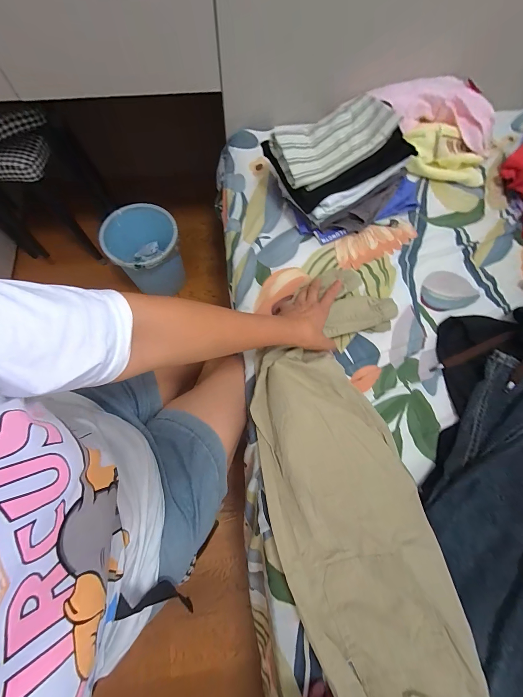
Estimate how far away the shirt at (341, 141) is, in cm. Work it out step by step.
Opposite edges: (280, 167), (396, 113)
Actual size ≈ 24.2 cm
Apparent size = sqrt((396 - 280)^2 + (167 - 113)^2) = 128 px
Focal length ≈ 280 px
Distance from the camera = focal length * actual size / apparent size = 280 * 24.2 / 128 = 52.9 cm
